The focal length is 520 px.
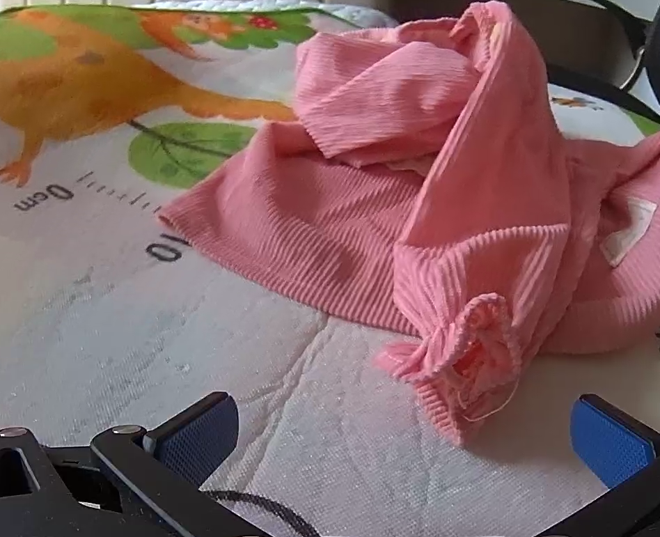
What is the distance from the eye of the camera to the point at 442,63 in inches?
12.27

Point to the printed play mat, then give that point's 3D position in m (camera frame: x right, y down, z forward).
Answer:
[53,300], at (-0.137, 0.015, 0.232)

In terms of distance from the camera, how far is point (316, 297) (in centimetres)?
25.1

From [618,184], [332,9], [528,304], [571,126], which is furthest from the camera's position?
[332,9]

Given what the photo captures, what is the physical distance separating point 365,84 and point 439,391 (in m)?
0.22

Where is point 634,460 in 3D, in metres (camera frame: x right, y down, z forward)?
(0.062, 0.041, 0.090)

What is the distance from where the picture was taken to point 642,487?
0.07 metres

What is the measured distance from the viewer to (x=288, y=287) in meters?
0.26

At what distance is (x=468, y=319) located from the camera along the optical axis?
167 mm

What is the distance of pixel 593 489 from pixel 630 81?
139.2 centimetres

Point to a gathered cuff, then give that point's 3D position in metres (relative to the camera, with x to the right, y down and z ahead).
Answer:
[471,363], at (0.048, 0.033, 0.174)

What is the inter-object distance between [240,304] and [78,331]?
0.261 ft

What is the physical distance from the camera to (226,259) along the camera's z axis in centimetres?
27.6

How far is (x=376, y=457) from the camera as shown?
183mm

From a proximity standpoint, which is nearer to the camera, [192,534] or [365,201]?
[192,534]

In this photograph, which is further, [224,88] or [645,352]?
[224,88]

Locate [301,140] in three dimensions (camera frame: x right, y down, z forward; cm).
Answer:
(-2.1, -9.0, 36.4)

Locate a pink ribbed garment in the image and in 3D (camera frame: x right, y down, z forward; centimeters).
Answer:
(457, 203), at (6.6, -3.4, 26.7)

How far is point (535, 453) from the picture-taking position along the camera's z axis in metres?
0.18

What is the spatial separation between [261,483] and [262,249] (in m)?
0.14
